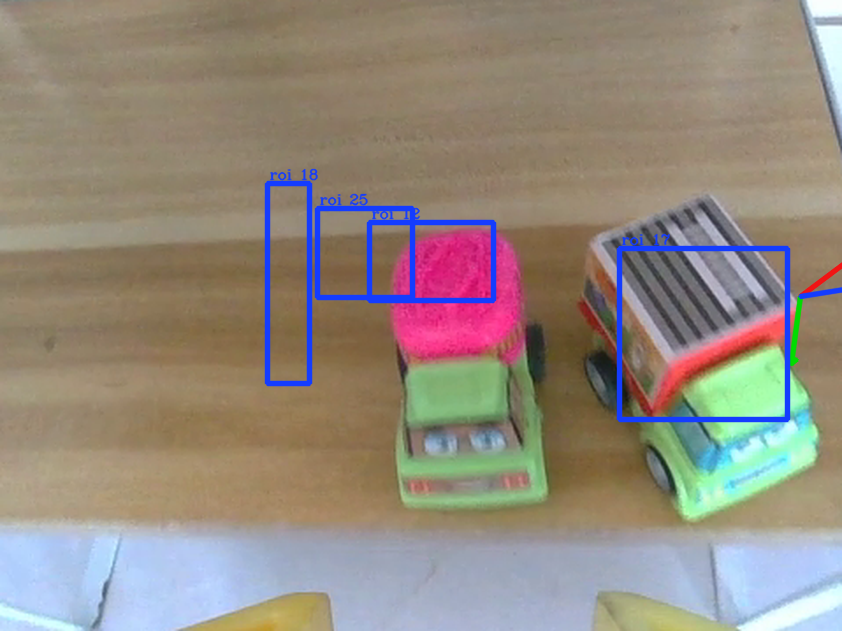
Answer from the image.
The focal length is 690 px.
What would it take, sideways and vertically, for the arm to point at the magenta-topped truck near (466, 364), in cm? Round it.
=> right by 0, up by 2
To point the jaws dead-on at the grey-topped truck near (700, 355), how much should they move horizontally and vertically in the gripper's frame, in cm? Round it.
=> right by 4, up by 2
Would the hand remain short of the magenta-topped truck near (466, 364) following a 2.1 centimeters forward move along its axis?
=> yes
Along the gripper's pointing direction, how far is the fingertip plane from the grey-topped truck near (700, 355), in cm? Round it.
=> 4
